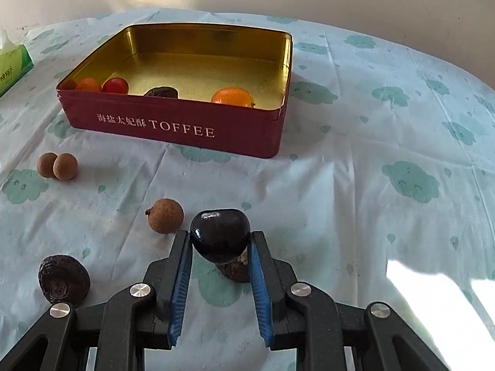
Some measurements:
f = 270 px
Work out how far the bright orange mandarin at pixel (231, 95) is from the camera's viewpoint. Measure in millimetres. 242
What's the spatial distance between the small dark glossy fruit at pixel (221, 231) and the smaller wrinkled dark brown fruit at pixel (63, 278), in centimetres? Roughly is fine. 12
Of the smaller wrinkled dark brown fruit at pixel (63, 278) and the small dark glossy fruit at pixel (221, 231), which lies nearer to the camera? small dark glossy fruit
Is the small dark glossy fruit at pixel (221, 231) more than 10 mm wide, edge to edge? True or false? true
